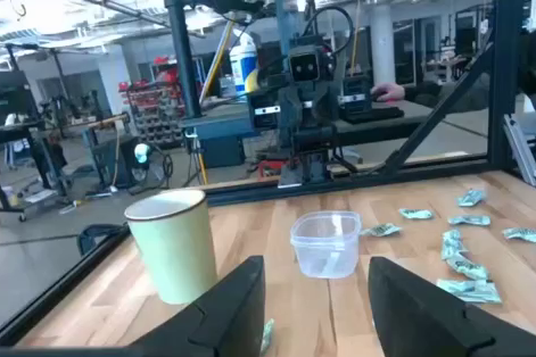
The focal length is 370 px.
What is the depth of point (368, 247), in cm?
48.7
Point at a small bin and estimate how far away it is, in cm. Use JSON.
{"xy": [338, 257], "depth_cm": 42.4}
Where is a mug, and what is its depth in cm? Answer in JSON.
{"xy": [168, 217], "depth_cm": 39.1}
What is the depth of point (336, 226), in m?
0.466
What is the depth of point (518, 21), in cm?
61.0
